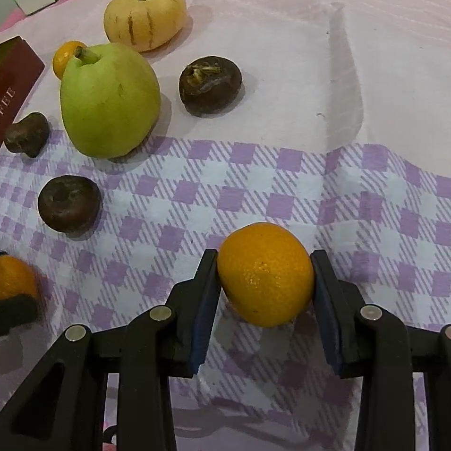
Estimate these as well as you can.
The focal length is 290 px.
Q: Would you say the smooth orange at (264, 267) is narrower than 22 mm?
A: No.
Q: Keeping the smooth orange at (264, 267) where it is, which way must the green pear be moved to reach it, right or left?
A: Right.
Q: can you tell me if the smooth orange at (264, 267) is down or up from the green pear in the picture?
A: Down.
